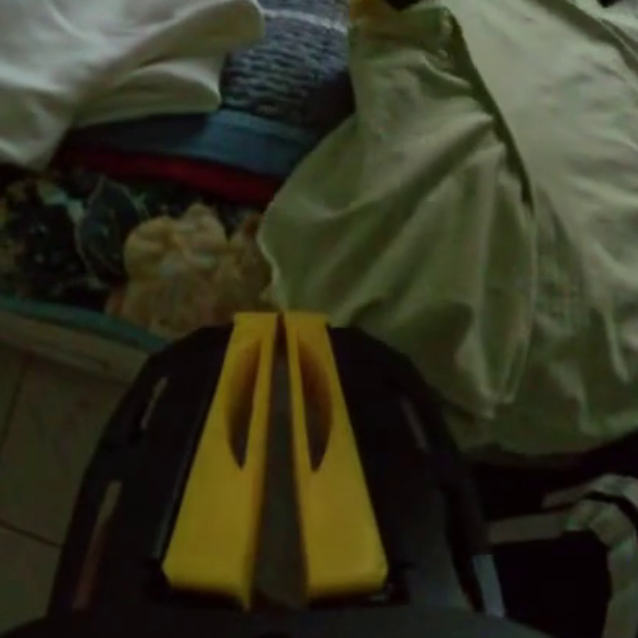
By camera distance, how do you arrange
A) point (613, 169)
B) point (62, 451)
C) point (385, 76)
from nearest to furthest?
point (385, 76) < point (613, 169) < point (62, 451)

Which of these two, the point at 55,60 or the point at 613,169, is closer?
the point at 55,60

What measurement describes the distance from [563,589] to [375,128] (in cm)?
39.3

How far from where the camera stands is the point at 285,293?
258 millimetres

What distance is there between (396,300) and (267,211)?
9.2 cm

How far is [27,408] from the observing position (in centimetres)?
78.9

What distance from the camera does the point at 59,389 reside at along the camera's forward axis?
0.812m

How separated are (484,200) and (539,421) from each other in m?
0.150

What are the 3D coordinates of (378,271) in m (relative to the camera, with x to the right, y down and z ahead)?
(0.035, -0.027, 0.256)

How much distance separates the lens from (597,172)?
0.321m

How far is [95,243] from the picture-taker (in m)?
0.252

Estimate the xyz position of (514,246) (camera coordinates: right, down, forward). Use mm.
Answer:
(127, -46, 273)

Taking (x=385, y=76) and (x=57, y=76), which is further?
(x=385, y=76)

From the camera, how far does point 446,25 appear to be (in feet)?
0.990

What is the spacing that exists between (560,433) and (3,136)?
1.341ft

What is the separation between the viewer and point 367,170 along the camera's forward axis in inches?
10.02

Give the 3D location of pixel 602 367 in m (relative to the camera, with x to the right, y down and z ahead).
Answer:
(0.197, 0.033, 0.275)

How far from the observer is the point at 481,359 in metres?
0.264

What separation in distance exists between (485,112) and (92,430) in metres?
0.851

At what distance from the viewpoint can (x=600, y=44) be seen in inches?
16.73

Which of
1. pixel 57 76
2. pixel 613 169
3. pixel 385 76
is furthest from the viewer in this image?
pixel 613 169

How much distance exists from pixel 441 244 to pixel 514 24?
1.055ft

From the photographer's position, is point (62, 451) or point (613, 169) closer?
point (613, 169)
